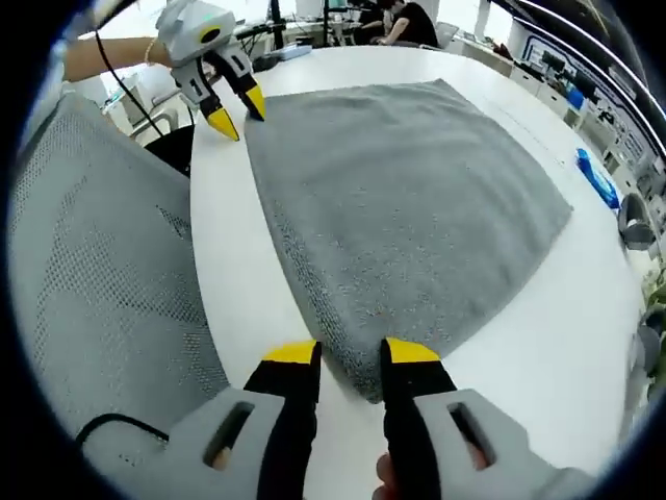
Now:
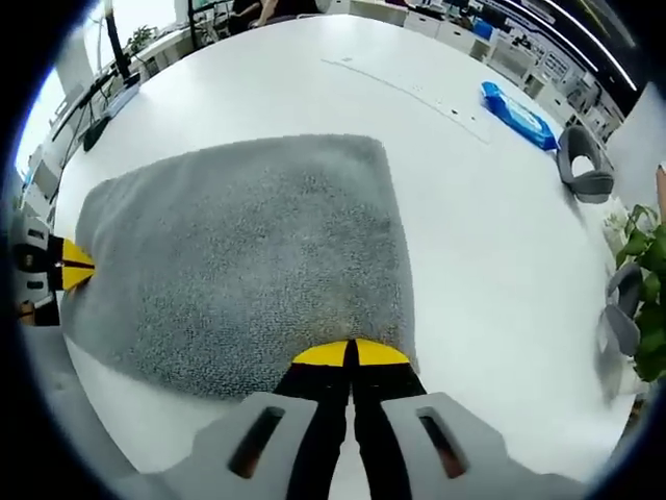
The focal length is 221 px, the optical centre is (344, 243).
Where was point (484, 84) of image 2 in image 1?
[578, 150]
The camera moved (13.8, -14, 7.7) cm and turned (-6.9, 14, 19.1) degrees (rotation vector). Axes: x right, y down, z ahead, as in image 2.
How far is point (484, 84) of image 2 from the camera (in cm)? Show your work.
In image 1: (578, 150)
Lens distortion: too large to triangulate
Depth by eye ≈ 28.6 cm
